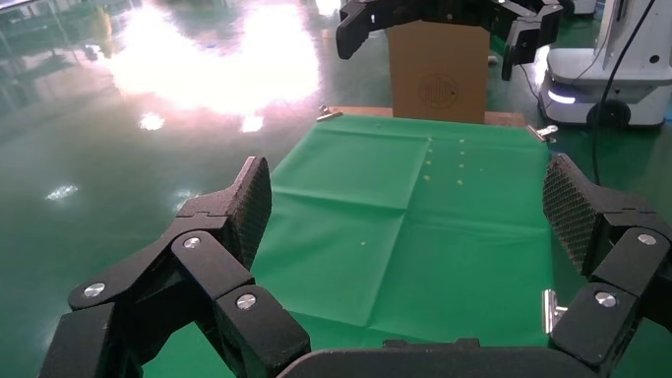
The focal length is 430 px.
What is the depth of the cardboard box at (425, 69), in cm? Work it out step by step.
Real span ≈ 38.7 cm
Opposite edges: (390, 67), (487, 75)
Apparent span = √((487 - 390)² + (75 - 67)²) = 97 px
Depth = focal length × real span / apparent span = 430 × 38.7 / 97 = 171.6 cm
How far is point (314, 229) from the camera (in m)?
0.793
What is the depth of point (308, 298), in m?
0.666
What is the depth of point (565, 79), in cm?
211.7
